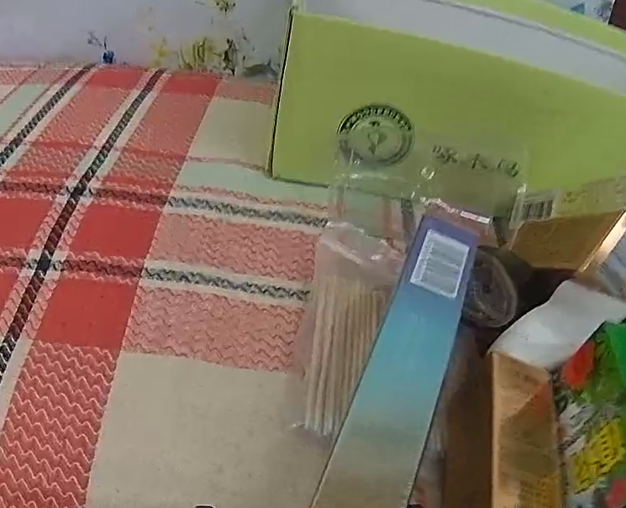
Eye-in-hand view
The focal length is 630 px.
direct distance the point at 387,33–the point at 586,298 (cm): 13.8
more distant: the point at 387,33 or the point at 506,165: point at 506,165
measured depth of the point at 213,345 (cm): 21.8
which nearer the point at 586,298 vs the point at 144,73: point at 586,298
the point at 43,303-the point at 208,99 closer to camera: point at 43,303
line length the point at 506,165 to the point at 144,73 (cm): 24.1
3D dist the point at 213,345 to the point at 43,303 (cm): 6.9
